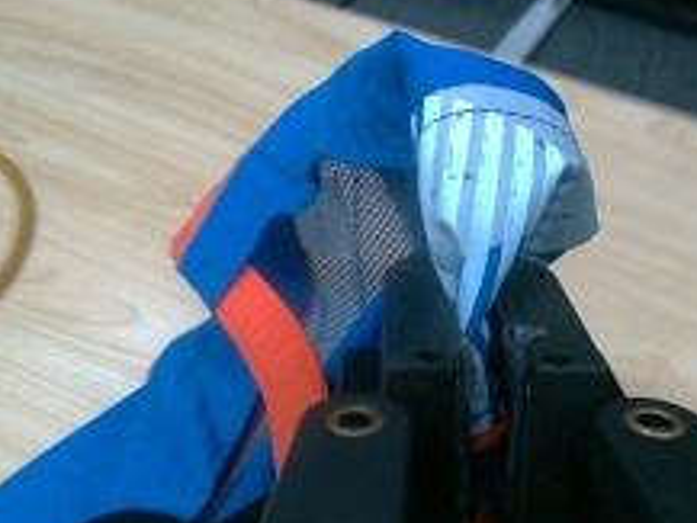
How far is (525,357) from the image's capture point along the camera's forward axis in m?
0.081

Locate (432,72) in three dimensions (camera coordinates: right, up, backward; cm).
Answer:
(1.4, 3.2, -11.7)

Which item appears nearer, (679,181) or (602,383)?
(602,383)

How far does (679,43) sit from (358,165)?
5.777 feet

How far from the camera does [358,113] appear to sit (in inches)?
5.45

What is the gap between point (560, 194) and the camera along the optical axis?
0.102m

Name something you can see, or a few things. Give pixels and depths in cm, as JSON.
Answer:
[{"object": "pinched fabric", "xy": [496, 200], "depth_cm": 9.7}]

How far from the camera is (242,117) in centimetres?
36.7

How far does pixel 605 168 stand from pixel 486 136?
27.1 centimetres

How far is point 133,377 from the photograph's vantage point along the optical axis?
0.261 m

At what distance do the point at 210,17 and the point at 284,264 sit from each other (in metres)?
0.336

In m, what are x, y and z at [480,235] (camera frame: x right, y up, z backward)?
(0.018, 0.004, -0.095)

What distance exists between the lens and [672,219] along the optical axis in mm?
323

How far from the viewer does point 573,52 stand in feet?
5.157

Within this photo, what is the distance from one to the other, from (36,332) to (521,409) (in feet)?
0.784

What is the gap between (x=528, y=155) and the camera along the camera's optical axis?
98mm

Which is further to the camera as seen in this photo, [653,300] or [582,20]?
[582,20]

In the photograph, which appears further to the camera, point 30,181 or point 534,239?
point 30,181
